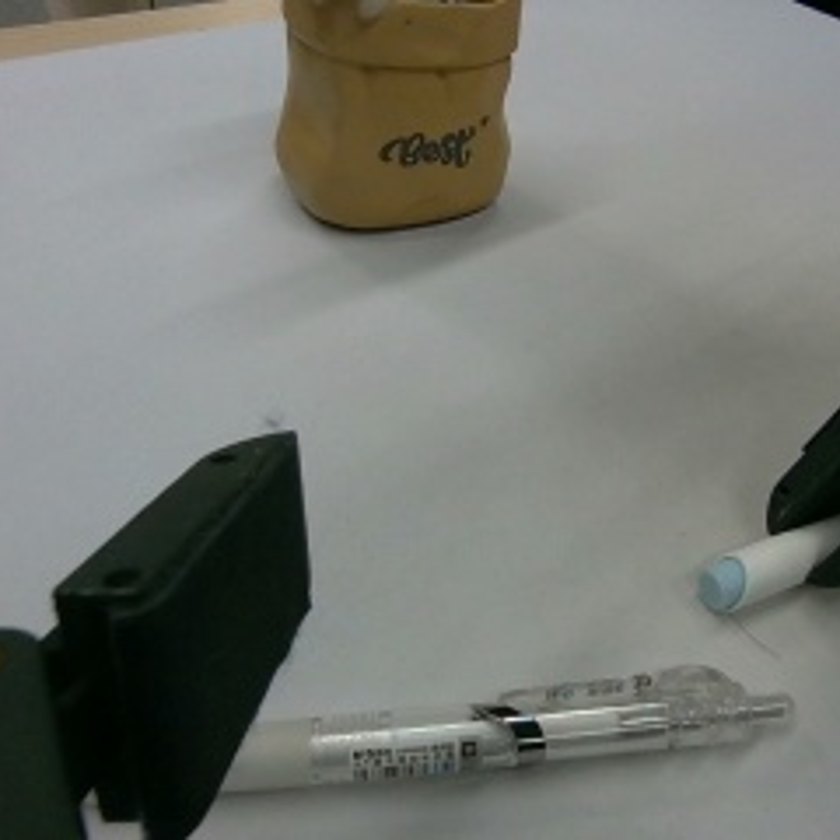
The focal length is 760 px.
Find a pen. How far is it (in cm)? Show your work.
Position in the image: (677, 708)
Endpoints: (503, 694), (511, 764)
Size in pixels = sqrt((511 - 503)^2 + (764 - 694)^2) = 70 px
Real size: about 1.3 cm
Distance from the camera = focal length * real size / size in pixels = 760 * 1.3 / 70 = 14.1 cm
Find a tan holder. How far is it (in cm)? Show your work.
Position in the image: (390, 145)
Endpoints: (285, 113), (502, 113)
Size in pixels = 502 - 285 = 217 px
Real size: about 7.3 cm
Distance from the camera = focal length * real size / size in pixels = 760 * 7.3 / 217 = 25.6 cm
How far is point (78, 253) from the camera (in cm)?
24.6
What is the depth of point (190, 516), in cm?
7.6
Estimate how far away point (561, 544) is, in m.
0.187
